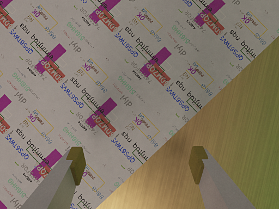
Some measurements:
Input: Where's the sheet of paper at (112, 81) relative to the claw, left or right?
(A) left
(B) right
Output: (A)
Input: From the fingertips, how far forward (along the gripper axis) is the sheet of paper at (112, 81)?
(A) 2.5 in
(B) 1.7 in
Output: (B)
